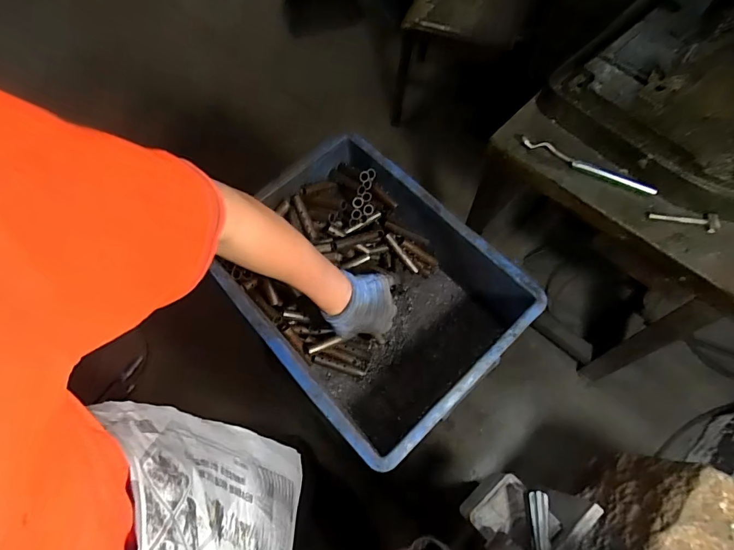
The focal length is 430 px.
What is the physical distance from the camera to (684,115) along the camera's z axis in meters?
0.727

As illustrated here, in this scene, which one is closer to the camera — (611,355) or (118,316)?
(118,316)

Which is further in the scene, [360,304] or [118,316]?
[360,304]

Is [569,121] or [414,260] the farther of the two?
[569,121]

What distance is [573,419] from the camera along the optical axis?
119.1cm

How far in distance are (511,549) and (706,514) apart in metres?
0.280

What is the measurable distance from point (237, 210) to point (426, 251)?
39.6 cm

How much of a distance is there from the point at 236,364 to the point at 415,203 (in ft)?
2.424

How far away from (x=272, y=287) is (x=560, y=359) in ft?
3.170

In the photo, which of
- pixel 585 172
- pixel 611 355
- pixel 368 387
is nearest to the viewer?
pixel 368 387

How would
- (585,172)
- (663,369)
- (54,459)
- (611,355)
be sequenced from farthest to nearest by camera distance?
(663,369) → (611,355) → (585,172) → (54,459)

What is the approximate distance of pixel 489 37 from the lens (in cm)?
135.8

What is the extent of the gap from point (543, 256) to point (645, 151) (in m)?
0.663

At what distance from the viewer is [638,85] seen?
2.473 feet

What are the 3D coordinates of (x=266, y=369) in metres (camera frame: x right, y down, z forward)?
(-0.269, 0.253, 1.153)

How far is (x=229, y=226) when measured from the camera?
0.356 m

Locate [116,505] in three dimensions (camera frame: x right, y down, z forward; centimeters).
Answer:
(-14.6, 13.4, 25.2)

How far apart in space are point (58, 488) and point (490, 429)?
1072 millimetres

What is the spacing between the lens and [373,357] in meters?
0.676

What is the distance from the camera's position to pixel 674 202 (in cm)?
73.6

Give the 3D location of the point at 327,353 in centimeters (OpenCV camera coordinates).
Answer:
(-6.0, 11.9, 65.4)

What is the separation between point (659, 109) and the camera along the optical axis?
0.738m

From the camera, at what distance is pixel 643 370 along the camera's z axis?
124.6 centimetres
